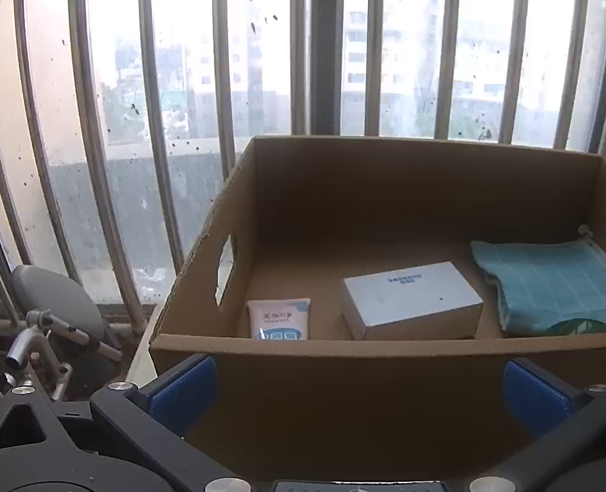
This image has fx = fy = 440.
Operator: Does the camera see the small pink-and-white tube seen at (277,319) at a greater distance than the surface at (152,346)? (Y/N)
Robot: Y
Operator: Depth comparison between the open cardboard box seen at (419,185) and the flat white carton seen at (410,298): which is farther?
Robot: Farther: the open cardboard box
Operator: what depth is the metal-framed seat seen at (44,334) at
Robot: Close to 530 mm.
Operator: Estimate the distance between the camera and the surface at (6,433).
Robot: About 73 mm.
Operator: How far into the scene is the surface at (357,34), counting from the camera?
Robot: 652 mm, roughly.
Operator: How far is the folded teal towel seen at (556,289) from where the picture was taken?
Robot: Somewhere near 359 mm.
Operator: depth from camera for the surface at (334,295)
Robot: Close to 393 mm.
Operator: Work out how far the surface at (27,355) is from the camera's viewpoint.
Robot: Somewhere near 477 mm.
